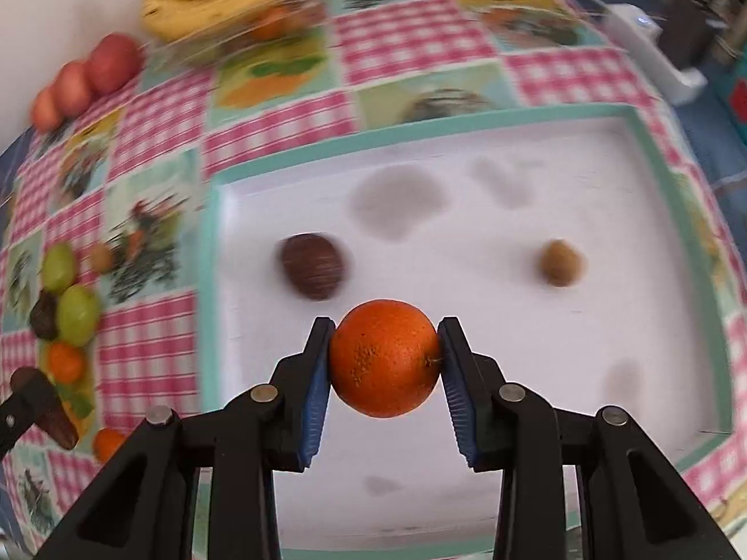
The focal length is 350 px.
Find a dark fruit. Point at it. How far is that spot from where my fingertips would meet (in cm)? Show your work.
Where the fingertips would meet: pixel (385, 334), depth ≈ 12.9 cm
Dark fruit: pixel (312, 263), depth ≈ 17.6 cm
Ahead = object depth − fingertip depth = 17.6 − 12.9 = 4.7 cm
Right of the fingertips ≈ -3.6 cm
Down from the fingertips ≈ -2.3 cm
Distance = √(ahead² + right² + down²) = √(4.7² + (-3.6)² + (-2.3)²) = 6.4 cm
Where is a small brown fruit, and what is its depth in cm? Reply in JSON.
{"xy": [561, 266], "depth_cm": 16.5}
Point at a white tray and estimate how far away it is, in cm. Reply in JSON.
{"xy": [491, 186], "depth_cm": 20.8}
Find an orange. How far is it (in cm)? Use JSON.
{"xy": [385, 354], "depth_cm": 9.8}
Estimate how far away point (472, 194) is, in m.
0.208
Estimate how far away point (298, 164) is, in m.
0.214
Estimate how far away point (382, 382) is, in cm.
9.6
